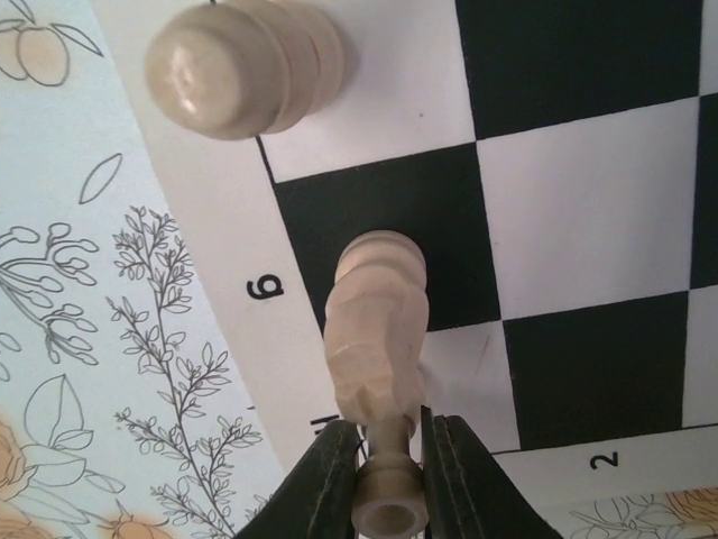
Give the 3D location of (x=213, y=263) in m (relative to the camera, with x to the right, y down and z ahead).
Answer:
(-0.029, -0.001, 0.098)

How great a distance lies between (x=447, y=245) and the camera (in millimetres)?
92

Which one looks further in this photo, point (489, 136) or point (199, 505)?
point (199, 505)

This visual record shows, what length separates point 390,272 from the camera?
0.079m

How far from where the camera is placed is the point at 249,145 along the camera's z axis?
0.286 feet

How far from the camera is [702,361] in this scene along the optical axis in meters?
0.098

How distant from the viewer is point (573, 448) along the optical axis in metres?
0.111

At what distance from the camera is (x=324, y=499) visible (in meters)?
0.063

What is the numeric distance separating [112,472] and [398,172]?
0.359 feet

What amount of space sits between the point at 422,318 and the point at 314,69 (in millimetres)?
41

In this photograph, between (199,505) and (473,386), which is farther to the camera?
(199,505)

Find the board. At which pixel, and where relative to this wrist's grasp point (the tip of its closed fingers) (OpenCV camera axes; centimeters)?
(596,213), offset (3.6, -4.5, -0.8)

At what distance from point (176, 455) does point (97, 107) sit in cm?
8.4

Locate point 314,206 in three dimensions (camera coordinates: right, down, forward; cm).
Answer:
(-0.8, -1.2, 9.1)

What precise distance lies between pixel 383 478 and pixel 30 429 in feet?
0.322

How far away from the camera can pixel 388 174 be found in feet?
0.285

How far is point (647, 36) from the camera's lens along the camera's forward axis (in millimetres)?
73

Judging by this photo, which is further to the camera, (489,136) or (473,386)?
(473,386)
